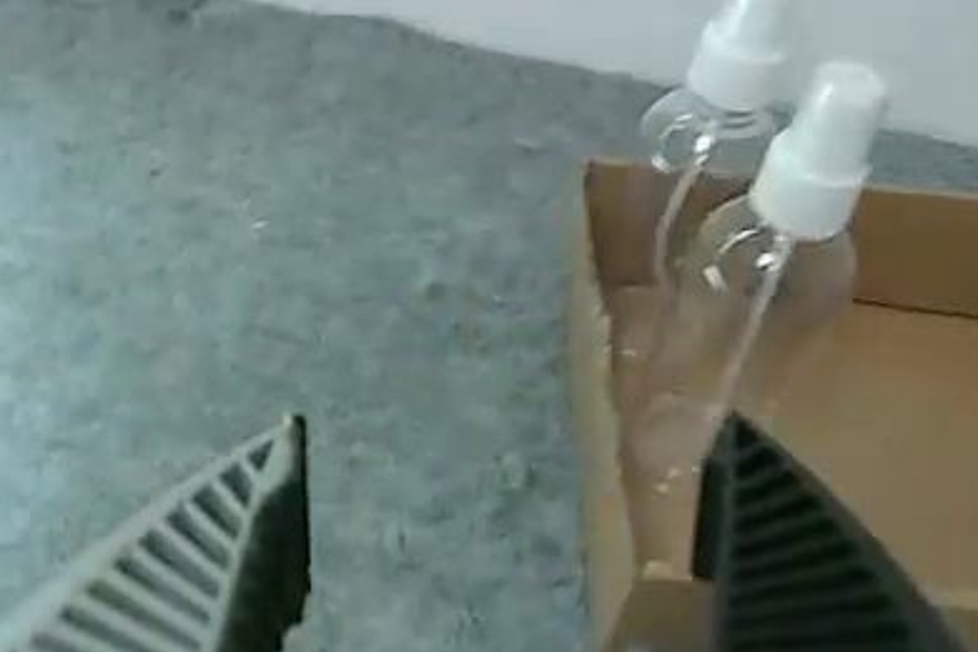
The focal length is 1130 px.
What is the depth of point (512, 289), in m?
0.41
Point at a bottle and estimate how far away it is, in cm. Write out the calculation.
Pixel: (768, 262)
Endpoints: (679, 253), (816, 342)
Apparent size = sqrt((816 - 679)^2 + (342 - 253)^2) = 163 px
Actual size: about 4.5 cm
Distance = focal length * actual size / apparent size = 1130 * 4.5 / 163 = 31.2 cm
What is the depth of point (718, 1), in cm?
49.3
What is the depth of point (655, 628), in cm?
27.7
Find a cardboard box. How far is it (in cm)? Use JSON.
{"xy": [974, 412], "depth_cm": 38.4}
